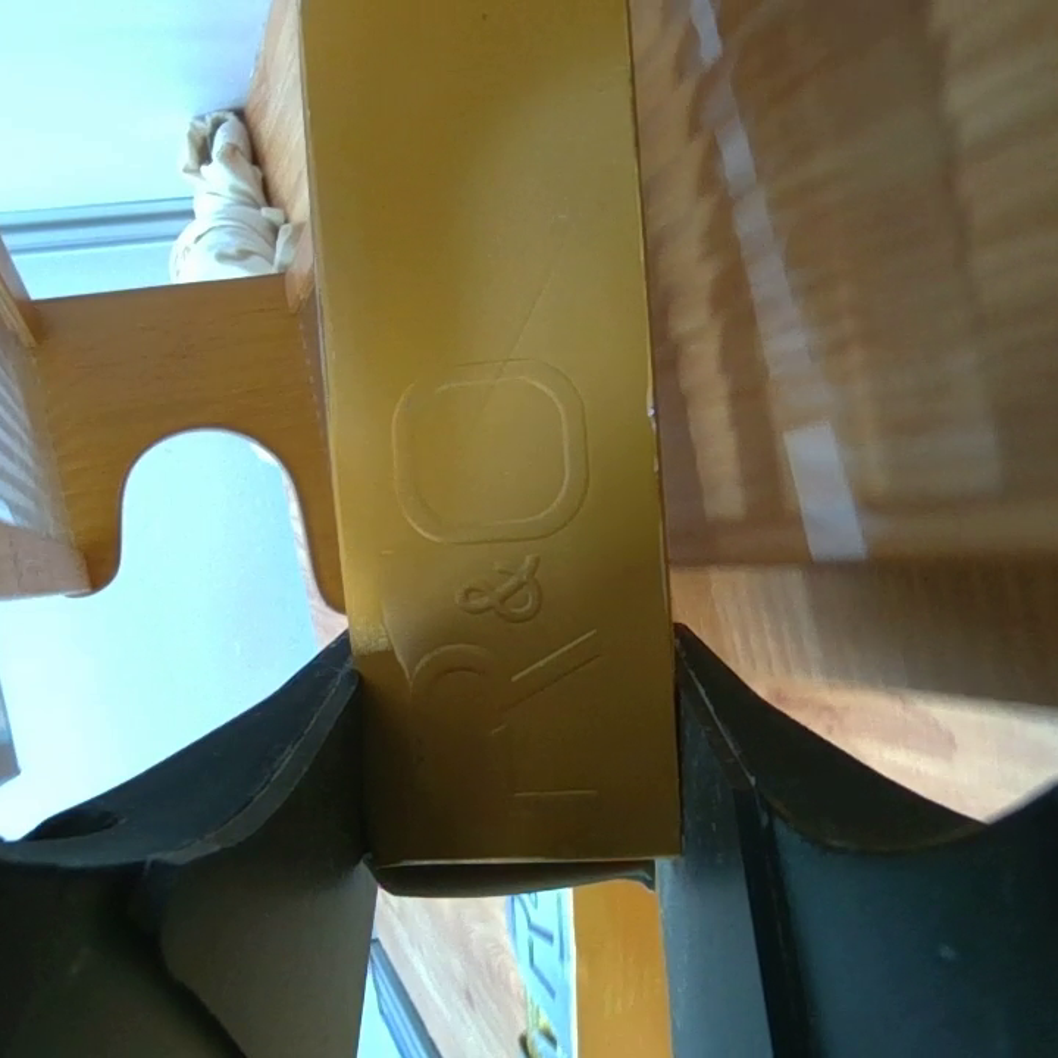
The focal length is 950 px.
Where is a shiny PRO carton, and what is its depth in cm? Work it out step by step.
Location: (500, 441)
Edges: (329, 441), (652, 418)
Size in pixels = √((652 − 329)² + (441 − 418)²) = 324 px
Real size ≈ 3.8 cm
Distance from the camera = focal length × real size / size in pixels = 950 × 3.8 / 324 = 11.1 cm
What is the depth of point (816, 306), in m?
0.167
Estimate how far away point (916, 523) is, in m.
0.156
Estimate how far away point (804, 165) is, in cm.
16.2
